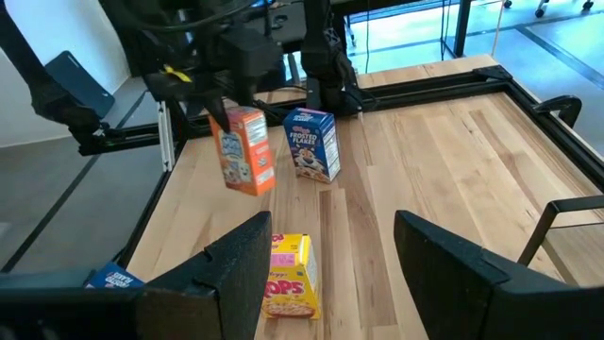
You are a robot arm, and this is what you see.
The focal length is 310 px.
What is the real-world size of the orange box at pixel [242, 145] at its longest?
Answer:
about 13.3 cm
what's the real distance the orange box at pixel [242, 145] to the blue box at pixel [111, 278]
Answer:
about 21.9 cm
